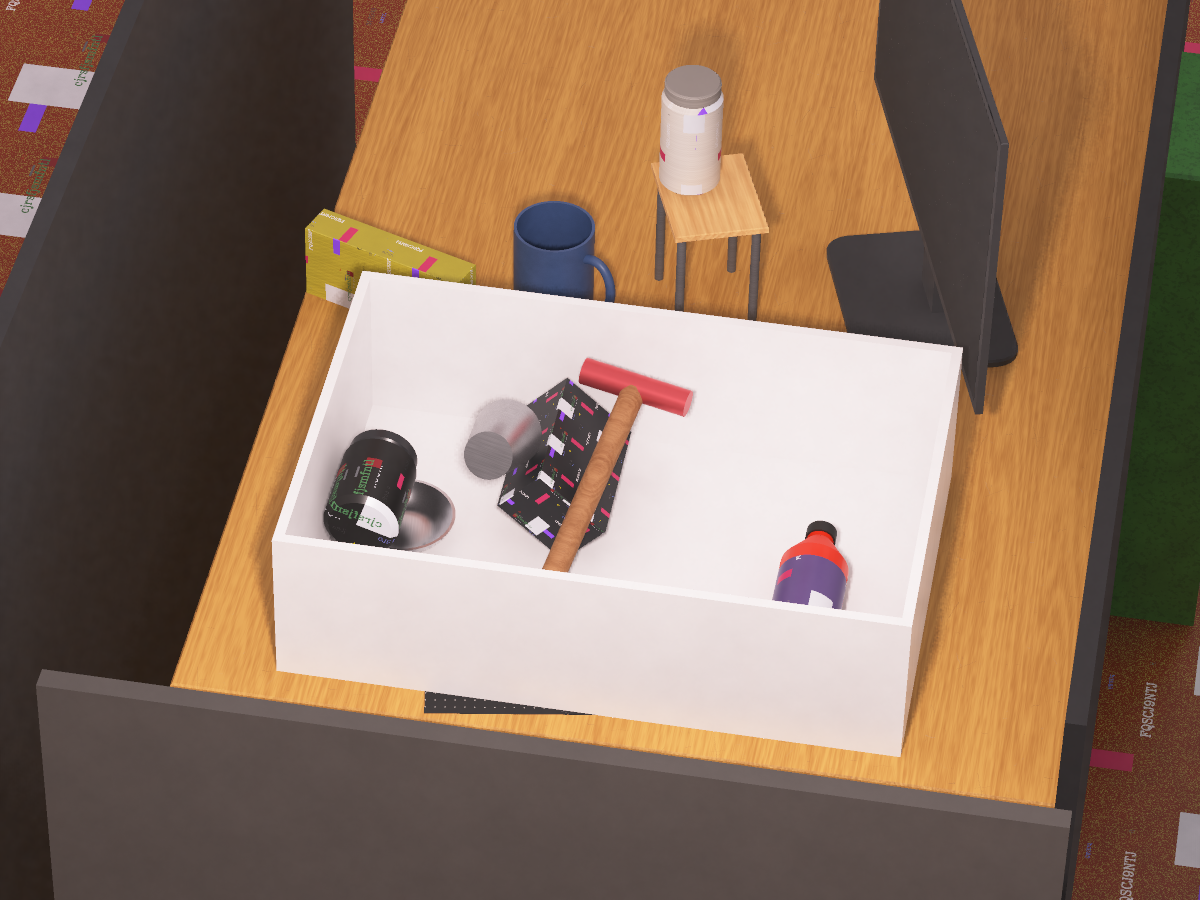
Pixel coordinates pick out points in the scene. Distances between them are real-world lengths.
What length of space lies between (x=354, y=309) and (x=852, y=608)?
22.46 inches

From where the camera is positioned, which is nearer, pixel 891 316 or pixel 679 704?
pixel 679 704

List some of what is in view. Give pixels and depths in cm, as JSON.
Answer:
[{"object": "cup", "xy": [502, 439], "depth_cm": 449.4}, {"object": "hammer", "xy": [609, 446], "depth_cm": 458.9}]

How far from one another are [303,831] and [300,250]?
2144 millimetres

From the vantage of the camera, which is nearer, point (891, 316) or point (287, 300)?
point (891, 316)

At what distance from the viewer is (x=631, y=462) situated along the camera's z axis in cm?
473.1

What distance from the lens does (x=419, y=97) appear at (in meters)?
5.174

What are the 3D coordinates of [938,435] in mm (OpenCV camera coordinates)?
(324, -14, 4518)

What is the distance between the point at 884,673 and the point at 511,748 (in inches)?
21.55

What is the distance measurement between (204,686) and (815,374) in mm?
682

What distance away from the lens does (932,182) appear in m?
4.787

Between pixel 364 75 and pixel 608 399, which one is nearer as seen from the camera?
pixel 608 399

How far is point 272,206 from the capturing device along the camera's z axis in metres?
5.877

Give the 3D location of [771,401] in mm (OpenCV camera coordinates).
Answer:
(170, -48, 4691)

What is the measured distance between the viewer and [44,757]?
4039 millimetres

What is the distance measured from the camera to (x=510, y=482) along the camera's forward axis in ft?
15.096

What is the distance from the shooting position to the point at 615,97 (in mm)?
5180

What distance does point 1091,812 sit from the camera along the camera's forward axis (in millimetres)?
5668
